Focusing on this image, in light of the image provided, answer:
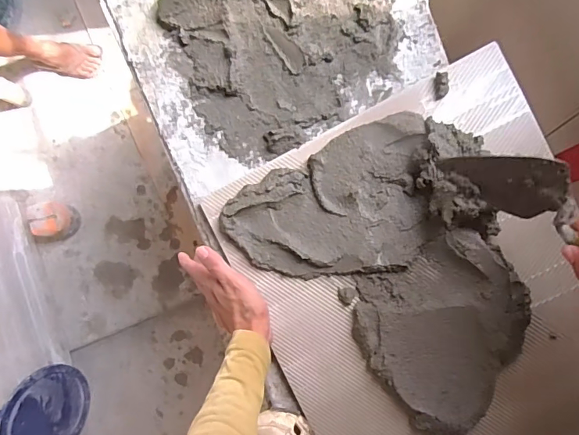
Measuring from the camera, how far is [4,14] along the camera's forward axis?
166.4 cm

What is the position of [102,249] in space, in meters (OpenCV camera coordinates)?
(-0.596, 0.111, 1.462)

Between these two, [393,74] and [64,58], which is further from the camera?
[64,58]

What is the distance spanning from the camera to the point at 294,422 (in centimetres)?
51.8

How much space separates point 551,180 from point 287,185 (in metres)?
0.276

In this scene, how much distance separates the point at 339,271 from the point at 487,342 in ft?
0.616

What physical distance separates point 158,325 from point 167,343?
0.064 meters

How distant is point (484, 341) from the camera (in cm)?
50.0

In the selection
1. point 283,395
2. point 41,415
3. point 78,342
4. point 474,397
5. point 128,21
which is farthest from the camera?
point 78,342

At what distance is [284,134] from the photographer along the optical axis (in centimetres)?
56.9

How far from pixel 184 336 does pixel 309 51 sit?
1032 millimetres

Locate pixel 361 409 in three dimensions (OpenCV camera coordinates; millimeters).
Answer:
(89, 237, 530)

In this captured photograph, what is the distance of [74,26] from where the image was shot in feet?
5.116

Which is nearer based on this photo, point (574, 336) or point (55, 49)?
point (574, 336)

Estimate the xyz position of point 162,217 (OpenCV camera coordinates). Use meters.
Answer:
(-0.398, 0.009, 1.441)

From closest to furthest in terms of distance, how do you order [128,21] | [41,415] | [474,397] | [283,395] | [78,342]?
[474,397] → [283,395] → [128,21] → [41,415] → [78,342]

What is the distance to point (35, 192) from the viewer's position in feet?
4.992

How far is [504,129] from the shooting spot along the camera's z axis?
53.1 centimetres

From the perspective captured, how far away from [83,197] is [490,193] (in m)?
1.312

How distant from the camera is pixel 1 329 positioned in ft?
3.982

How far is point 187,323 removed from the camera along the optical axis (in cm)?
138.5

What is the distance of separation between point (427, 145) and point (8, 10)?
1719 mm

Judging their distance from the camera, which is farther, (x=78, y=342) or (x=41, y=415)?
(x=78, y=342)
